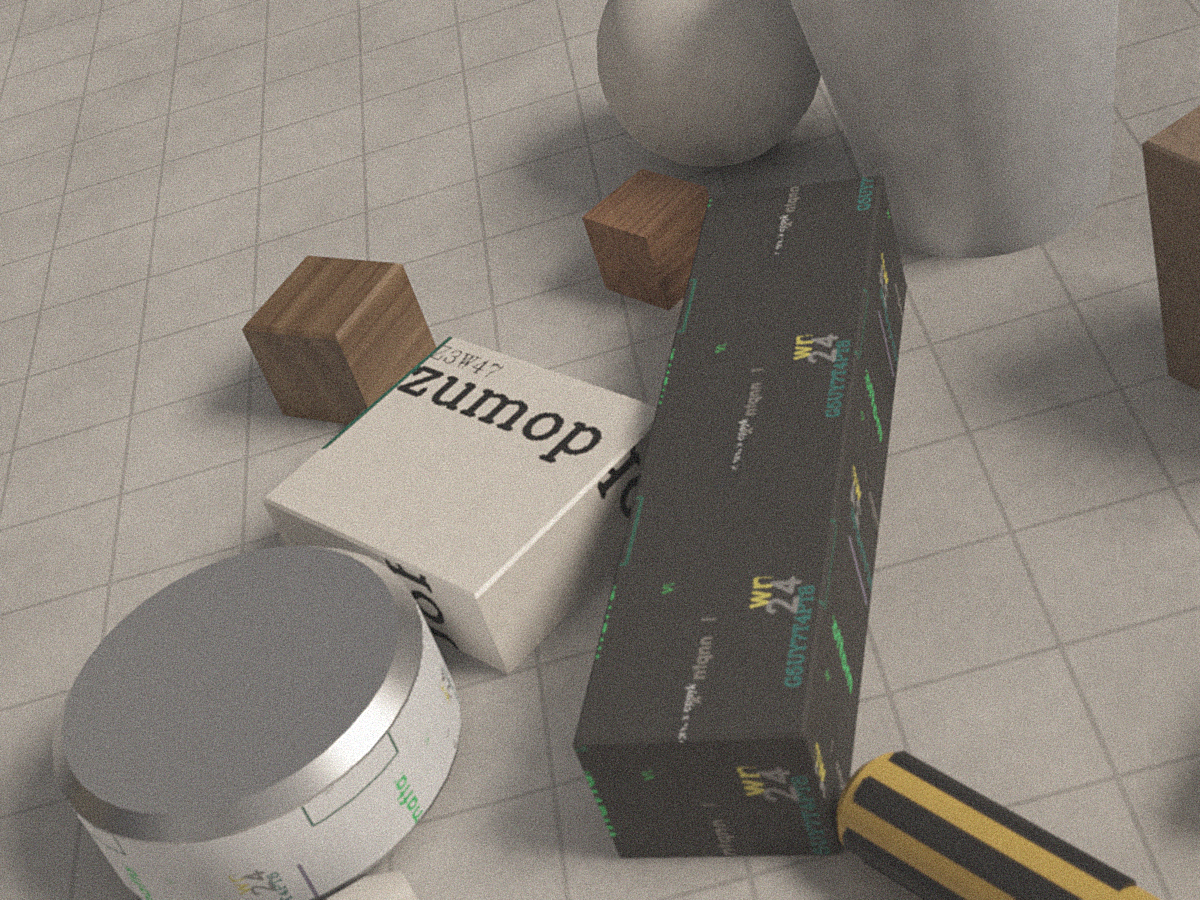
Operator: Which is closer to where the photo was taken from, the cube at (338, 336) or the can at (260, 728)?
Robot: The can sits closer.
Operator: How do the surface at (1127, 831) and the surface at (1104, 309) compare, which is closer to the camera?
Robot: Going with the surface at (1127, 831).
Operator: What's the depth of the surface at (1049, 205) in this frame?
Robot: That's 51.1 cm.
